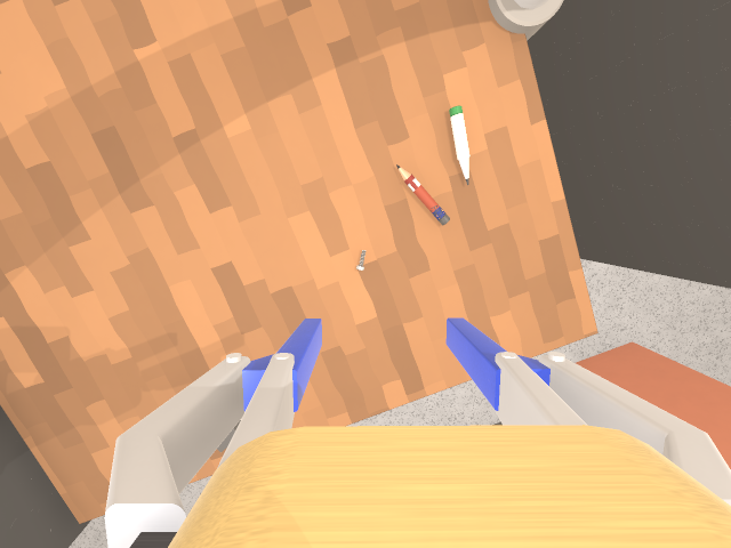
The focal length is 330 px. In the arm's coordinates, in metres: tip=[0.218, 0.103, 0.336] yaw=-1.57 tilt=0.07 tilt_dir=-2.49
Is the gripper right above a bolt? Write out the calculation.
Bolt: at (361, 260)
Going straight down, the gripper lands at: (361, 254)
Offset right in the picture: about 0.000 m
Offset up in the picture: about -0.008 m
Picture right, in the arm's axes = (cos(yaw), sin(yaw)) = (cos(-1.57), sin(-1.57)) = (0.001, -1.000)
Picture up, in the arm's axes = (-sin(yaw), cos(yaw)) = (1.000, 0.001)
Move = offset right * picture right + offset up * picture up = 0.000 * (0.001, -1.000) + (-0.008) * (1.000, 0.001) = (-0.008, 0.000) m
Goal = tip + move = (0.218, 0.103) + (-0.008, 0.000) = (0.210, 0.103) m
Length of the move = sqrt((-0.008)^2 + 0.000^2) = 0.008 m
Lined up (within 0.02 m)? 0.008 < 0.02, so yes
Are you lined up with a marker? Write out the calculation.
Marker: at (424, 196)
Going straight down, the gripper lands at: (361, 254)
Offset right in the picture: about 0.083 m
Offset up in the picture: about 0.077 m
Picture right, in the arm's axes = (cos(yaw), sin(yaw)) = (cos(-1.57), sin(-1.57)) = (0.001, -1.000)
Picture up, in the arm's axes = (-sin(yaw), cos(yaw)) = (1.000, 0.001)
Move = offset right * picture right + offset up * picture up = 0.083 * (0.001, -1.000) + 0.077 * (1.000, 0.001) = (0.077, -0.083) m
Goal = tip + move = (0.218, 0.103) + (0.077, -0.083) = (0.295, 0.020) m
Length of the move = sqrt(0.077^2 + (-0.083)^2) = 0.113 m
Lined up (within 0.02 m)? 0.113 >= 0.02, so no
